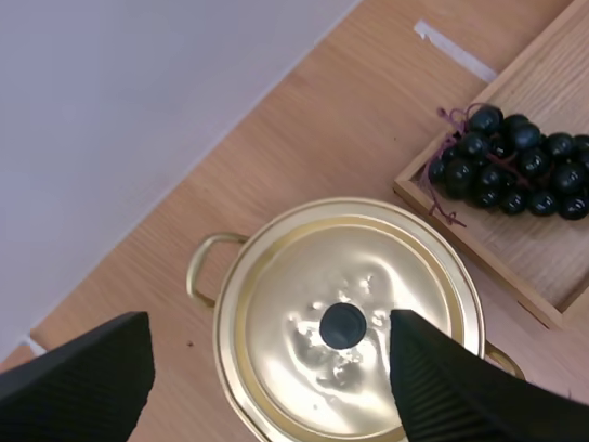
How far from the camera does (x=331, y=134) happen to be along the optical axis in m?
0.37

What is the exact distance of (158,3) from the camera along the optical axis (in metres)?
0.24

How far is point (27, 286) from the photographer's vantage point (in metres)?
0.34

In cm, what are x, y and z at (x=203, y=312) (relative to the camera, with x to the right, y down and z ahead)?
(-7.7, 7.8, 36.0)

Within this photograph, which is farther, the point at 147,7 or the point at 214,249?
the point at 214,249

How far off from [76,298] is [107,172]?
140 mm

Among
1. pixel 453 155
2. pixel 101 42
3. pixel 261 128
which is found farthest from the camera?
pixel 261 128

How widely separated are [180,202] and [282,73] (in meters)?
0.15

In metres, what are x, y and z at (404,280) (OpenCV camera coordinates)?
(0.070, 0.037, 0.264)

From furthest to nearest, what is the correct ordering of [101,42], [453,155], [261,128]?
[261,128]
[453,155]
[101,42]

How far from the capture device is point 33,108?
0.23m

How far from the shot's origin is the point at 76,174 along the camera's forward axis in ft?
0.96

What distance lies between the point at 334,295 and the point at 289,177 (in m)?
0.14

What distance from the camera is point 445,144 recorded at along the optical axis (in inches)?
12.04

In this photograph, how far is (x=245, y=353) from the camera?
0.28 metres

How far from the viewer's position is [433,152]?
321 millimetres

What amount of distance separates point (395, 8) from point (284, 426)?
1.182ft

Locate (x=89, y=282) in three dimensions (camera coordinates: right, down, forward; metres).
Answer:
(-0.185, 0.055, 0.388)

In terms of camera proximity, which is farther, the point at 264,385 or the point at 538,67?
the point at 538,67

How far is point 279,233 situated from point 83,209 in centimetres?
15.5

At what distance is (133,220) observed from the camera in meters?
0.38

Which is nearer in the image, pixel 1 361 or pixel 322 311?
pixel 322 311

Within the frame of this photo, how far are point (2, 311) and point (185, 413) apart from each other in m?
0.17
